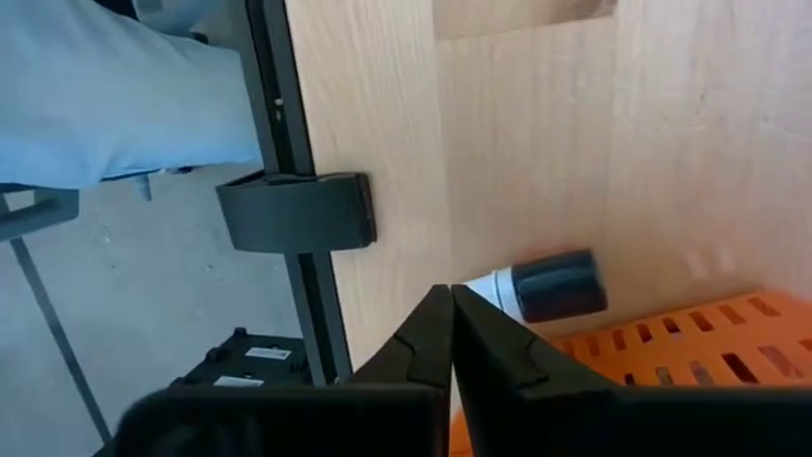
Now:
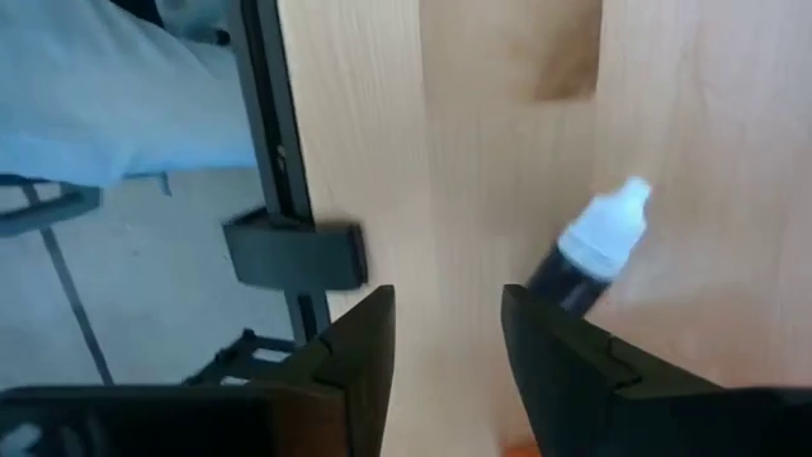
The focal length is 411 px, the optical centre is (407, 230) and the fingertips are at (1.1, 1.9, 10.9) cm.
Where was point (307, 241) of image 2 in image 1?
[309, 191]
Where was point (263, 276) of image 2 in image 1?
[261, 239]
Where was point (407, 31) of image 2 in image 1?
out of view
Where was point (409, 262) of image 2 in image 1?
[420, 216]
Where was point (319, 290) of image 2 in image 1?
[322, 251]
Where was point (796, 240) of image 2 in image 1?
out of view
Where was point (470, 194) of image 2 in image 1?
[484, 132]
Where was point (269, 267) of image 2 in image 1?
[268, 227]
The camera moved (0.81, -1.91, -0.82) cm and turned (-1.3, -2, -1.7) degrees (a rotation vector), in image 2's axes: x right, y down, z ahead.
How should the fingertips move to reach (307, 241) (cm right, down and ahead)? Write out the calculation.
Same point in image 1: (309, 191)
Lens distortion: small
Corrected for the turn = (309, 191) rotated by (1.3, 2, 1.7) degrees = (325, 179)
Disparity in y = 179 - 241 = -62 px
Pixels from centre = 179 - 230 = -51 px
Depth = (focal length * move down - pixels from centre * move ahead) / disparity = (411 * (-1.91) - (-51) * (-0.82)) / (-62) = (-785.01 - 41.82) / (-62) = -826.83 / (-62) = 13.3 cm
Right of the camera = (x - centre x) * depth / focal length = (307 - 407) * 13.3 / 411 = -3.2 cm
Down from the camera = (y - centre y) * depth / focal length = (241 - 230) * 13.3 / 411 = 0.4 cm
Offset = (right, down, depth) - fingertips = (-3.2, 0.4, 13.3) - (1.1, 1.9, 10.9) = (-4.3, -1.5, 2.4) cm
Between the fingers? no
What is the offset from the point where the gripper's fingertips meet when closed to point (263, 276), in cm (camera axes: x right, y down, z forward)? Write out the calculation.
Same point in image 1: (261, 239)
Lens distortion: small
Corrected for the turn = (261, 239) rotated by (1.3, 2, 1.7) degrees = (277, 226)
Disparity in y = 226 - 276 = -50 px
Pixels from centre = 226 - 230 = -4 px
Depth = (focal length * move down - pixels from centre * move ahead) / disparity = (411 * (-1.91) - (-4) * (-0.82)) / (-50) = (-785.01 - 3.28) / (-50) = -788.29 / (-50) = 15.8 cm
Right of the camera = (x - centre x) * depth / focal length = (263 - 407) * 15.8 / 411 = -5.5 cm
Down from the camera = (y - centre y) * depth / focal length = (276 - 230) * 15.8 / 411 = 1.8 cm
Offset = (right, down, depth) - fingertips = (-5.5, 1.8, 15.8) - (1.1, 1.9, 10.9) = (-6.6, -0.1, 4.9) cm
Between the fingers? no
